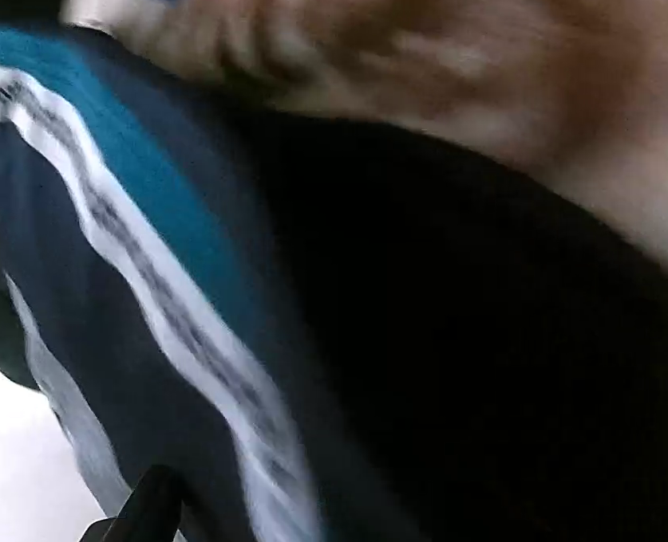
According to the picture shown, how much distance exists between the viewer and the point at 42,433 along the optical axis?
1.629m

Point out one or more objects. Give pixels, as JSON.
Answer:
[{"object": "garment", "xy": [317, 324]}]

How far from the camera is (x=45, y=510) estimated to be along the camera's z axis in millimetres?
1422

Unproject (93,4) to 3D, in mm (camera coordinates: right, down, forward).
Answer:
(-103, -123, 177)

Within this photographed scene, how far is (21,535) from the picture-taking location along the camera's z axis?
1322mm

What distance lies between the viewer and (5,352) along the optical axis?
74.3 cm

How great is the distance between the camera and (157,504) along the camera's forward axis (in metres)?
0.101

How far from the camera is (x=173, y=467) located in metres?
0.112

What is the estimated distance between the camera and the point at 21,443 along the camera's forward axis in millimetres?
1570

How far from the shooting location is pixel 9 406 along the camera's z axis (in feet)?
5.442
